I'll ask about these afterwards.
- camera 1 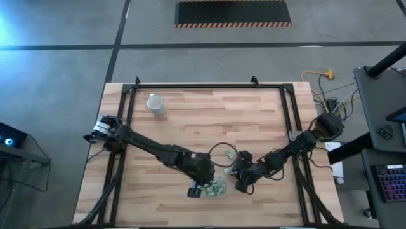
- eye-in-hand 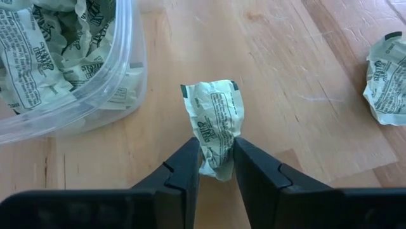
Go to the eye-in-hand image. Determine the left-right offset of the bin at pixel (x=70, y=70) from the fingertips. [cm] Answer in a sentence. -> I'd say 7.7 cm to the left.
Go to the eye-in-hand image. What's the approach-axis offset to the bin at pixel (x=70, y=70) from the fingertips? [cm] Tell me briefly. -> Around 0.9 cm forward.
